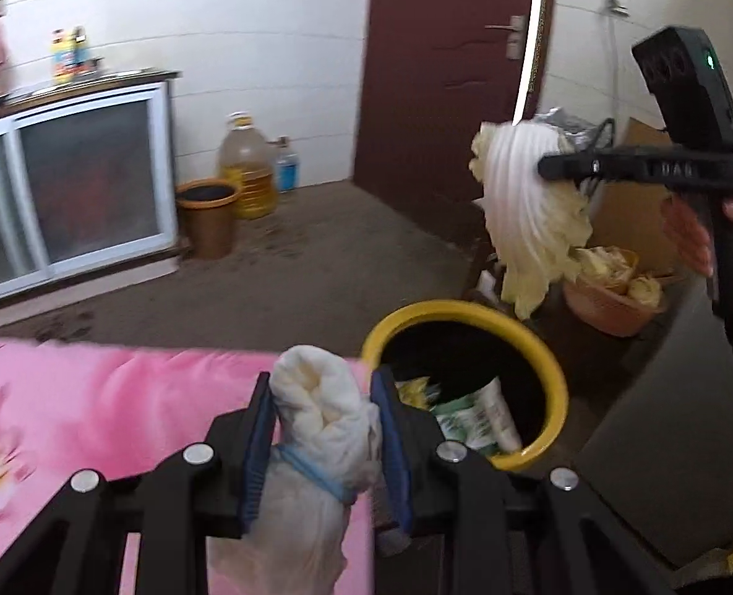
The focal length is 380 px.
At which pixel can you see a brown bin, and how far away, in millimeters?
(207, 217), 1279 millimeters

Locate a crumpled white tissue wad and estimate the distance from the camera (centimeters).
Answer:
[317,436], 9.3 centimeters

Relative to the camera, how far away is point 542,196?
0.745ft

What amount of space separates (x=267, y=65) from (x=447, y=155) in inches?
37.96

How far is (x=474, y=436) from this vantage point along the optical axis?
426 mm

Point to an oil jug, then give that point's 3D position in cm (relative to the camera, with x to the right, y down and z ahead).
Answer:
(247, 174), at (-52.9, -56.0, 159.9)

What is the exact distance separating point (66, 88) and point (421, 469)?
4.097 feet

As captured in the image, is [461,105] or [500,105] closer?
[500,105]

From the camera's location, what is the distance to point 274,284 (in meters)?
1.341

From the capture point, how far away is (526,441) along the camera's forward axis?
0.450 metres

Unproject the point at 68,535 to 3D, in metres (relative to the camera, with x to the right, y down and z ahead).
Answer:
(-0.050, 0.043, 0.041)

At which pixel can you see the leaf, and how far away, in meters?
(527, 220), 0.234 meters

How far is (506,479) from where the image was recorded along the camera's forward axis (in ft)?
0.239

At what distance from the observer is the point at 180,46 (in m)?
1.234

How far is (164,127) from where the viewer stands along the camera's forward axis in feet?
3.173

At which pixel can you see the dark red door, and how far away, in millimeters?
(447, 34), 1331 millimeters

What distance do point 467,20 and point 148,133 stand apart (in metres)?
1.300

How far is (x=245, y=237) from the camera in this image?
1.570 metres

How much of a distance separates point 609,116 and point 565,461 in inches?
43.05

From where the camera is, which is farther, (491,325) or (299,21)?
(299,21)

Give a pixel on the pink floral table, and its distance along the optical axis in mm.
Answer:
(45, 412), 240 mm

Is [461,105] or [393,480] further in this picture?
[461,105]

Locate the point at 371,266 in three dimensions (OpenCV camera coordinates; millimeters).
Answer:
(20, -122, 1524)
